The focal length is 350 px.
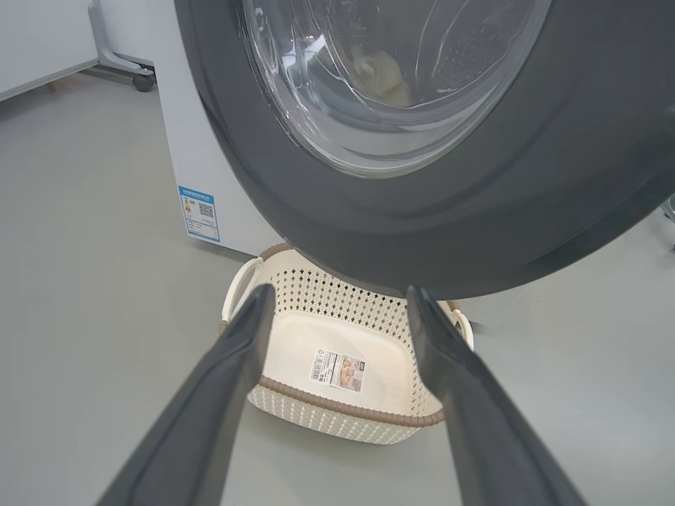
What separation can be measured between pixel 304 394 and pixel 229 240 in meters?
0.333

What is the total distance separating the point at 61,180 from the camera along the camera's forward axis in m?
0.700

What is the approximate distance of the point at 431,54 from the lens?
351 mm

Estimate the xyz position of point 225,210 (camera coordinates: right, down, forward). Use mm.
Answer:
(-179, -68, 548)

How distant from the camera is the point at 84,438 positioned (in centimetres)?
40.4

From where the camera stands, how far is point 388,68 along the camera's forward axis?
0.375m

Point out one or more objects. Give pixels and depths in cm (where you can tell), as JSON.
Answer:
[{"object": "blue sticker", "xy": [200, 214], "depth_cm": 57.0}, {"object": "washing machine", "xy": [200, 169], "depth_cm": 50.3}, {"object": "basket", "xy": [341, 407], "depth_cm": 34.3}, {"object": "glass bowl", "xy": [383, 105]}]

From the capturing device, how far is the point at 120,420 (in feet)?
1.393

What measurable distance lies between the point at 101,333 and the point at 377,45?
53.8 centimetres

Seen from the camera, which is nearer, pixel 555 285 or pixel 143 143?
pixel 555 285

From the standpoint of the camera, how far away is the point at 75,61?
0.904 m

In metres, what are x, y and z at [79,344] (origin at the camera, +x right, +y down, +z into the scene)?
(-0.365, 0.131, 0.481)

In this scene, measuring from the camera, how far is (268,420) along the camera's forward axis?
45.1cm

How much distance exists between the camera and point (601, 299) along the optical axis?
703 millimetres

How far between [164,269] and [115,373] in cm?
18.9

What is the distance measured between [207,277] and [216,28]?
0.389m

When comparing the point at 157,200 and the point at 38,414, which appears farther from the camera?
the point at 157,200
